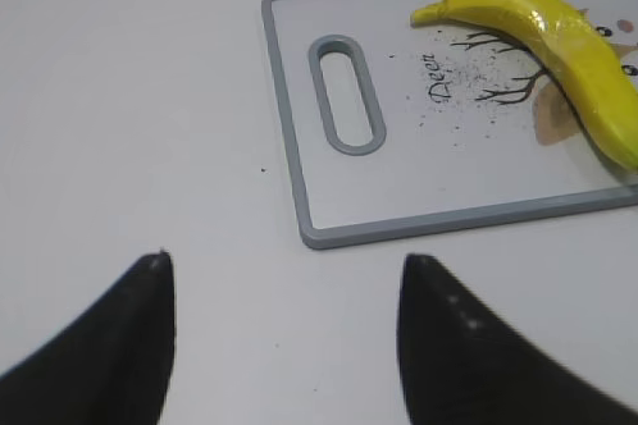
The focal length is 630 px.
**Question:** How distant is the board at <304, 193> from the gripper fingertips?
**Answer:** 274 millimetres.

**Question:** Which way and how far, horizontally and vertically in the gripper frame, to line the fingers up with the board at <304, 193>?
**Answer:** Right 14 millimetres, down 100 millimetres.

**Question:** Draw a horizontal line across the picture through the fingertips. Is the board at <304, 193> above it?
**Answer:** Yes.

